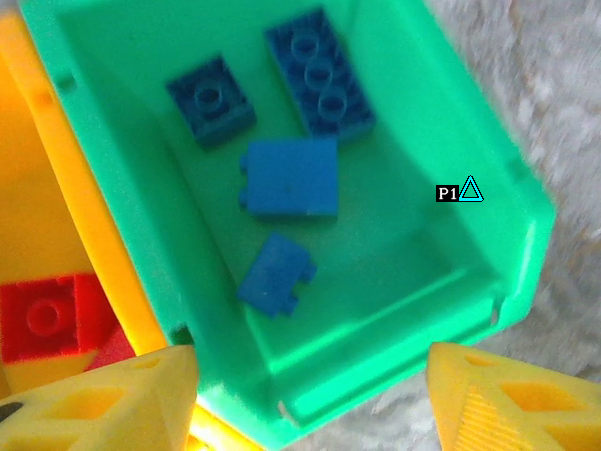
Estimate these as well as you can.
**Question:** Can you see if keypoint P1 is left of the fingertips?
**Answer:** no

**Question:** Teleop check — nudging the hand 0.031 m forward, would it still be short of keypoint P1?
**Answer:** yes

